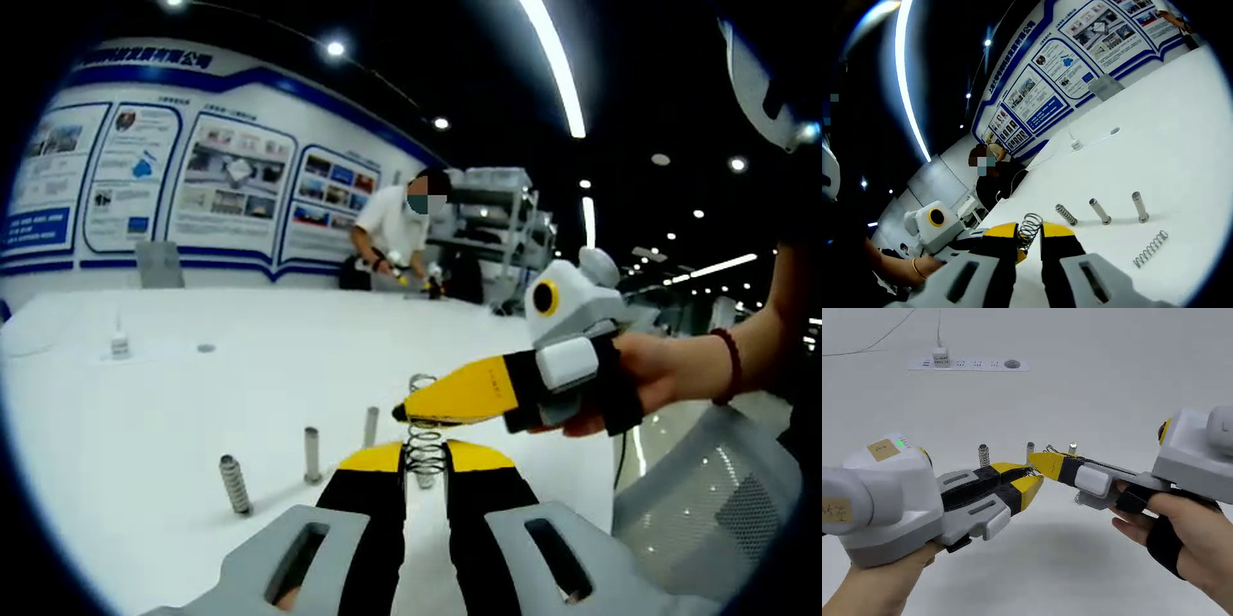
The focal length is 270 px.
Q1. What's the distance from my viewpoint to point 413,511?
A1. approximately 0.19 m

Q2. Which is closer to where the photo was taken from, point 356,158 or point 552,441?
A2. point 552,441

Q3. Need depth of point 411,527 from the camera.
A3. approximately 0.17 m

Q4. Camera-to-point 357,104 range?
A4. approximately 2.10 m

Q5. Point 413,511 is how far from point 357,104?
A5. approximately 3.05 m

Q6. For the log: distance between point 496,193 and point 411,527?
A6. approximately 2.64 m

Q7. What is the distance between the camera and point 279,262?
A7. approximately 2.11 m

